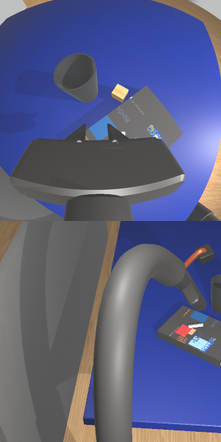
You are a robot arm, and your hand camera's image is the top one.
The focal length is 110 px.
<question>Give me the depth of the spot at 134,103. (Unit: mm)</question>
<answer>230 mm</answer>
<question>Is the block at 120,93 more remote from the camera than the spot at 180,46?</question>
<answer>no</answer>
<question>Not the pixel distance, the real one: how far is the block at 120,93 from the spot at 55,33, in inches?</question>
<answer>15.0 in</answer>
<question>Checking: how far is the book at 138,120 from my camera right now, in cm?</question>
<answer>22.2 cm</answer>
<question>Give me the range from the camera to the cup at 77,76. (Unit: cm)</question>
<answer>23.7 cm</answer>
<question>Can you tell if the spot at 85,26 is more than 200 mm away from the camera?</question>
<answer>yes</answer>
